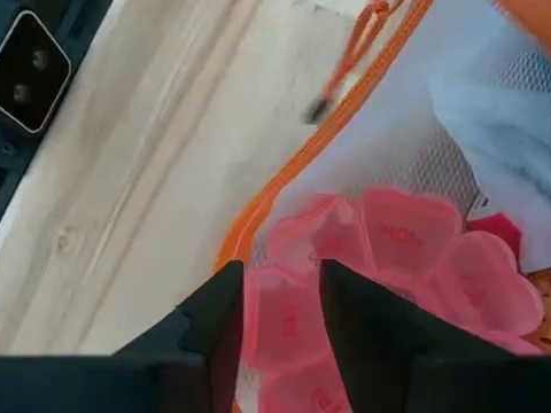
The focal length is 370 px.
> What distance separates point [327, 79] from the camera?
That's 21.7 centimetres.
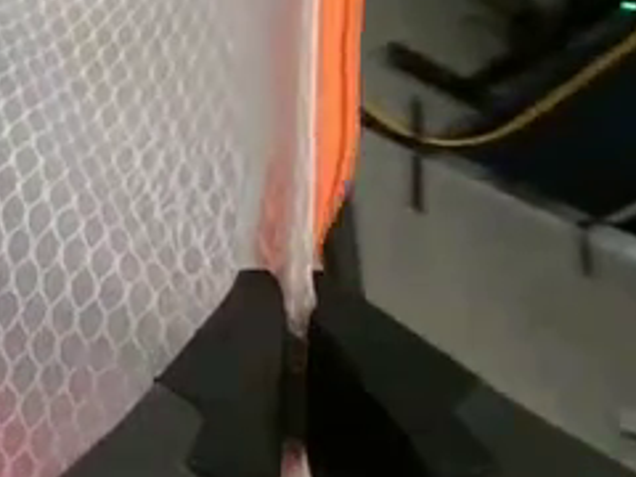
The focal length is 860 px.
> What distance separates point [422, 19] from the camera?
That's 304.5 centimetres.
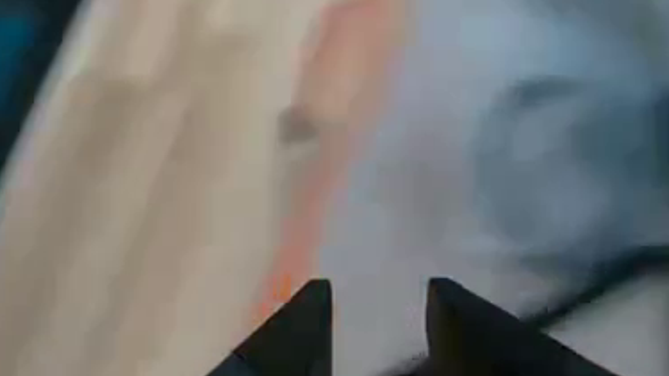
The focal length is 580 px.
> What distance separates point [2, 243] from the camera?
That's 21.4 centimetres.
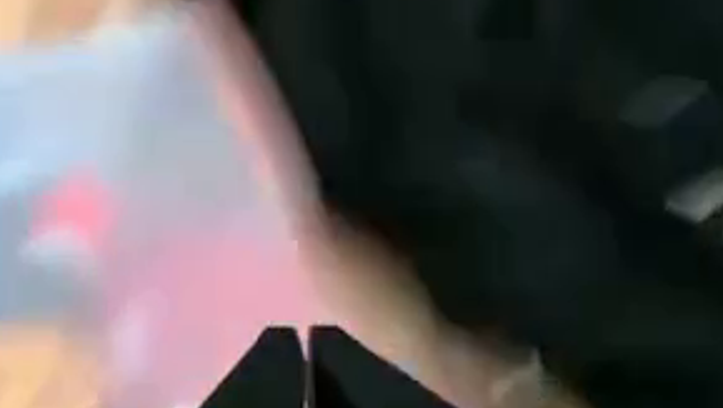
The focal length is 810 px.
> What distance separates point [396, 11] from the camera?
That's 44.9 centimetres.
